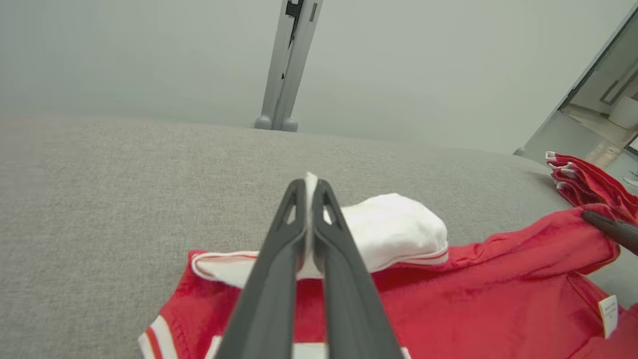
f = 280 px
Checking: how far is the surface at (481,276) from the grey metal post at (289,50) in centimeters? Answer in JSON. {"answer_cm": 54.8}
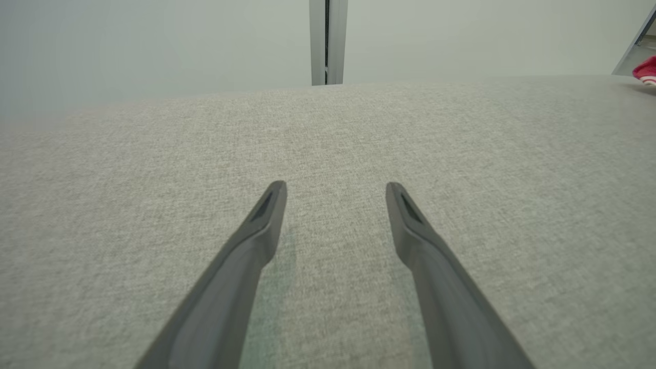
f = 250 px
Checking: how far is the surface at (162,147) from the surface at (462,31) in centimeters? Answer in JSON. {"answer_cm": 68.8}
